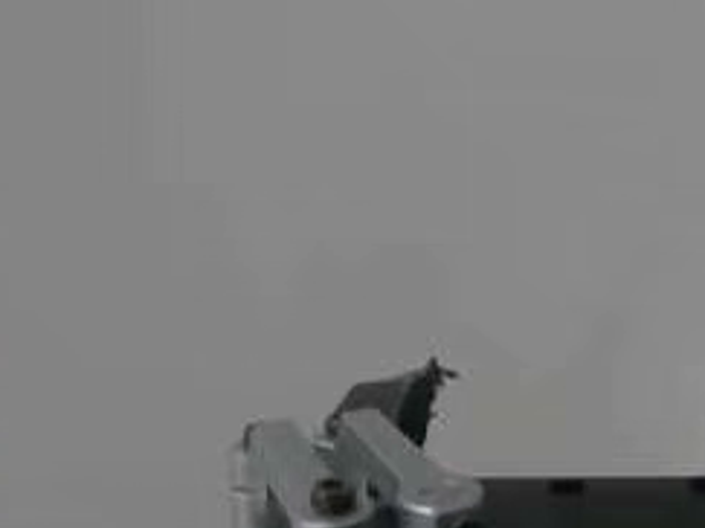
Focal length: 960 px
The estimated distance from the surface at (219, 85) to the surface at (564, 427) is 26.0 centimeters.
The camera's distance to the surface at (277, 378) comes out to 54.6 centimeters.
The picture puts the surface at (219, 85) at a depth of 50.4 centimeters.
